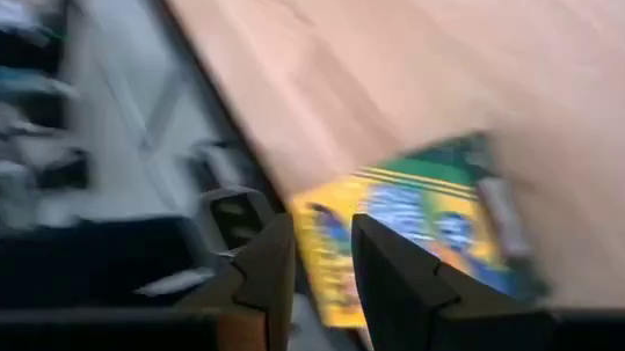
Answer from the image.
I'd like the distance from the camera to the spot at (334, 138).
222mm
Tell me which of the spot at (306, 72) and the spot at (460, 111) sits nearer to the lens.
The spot at (460, 111)
is the spot at (527, 86) closer than 400mm to the camera
Answer yes or no.
Yes
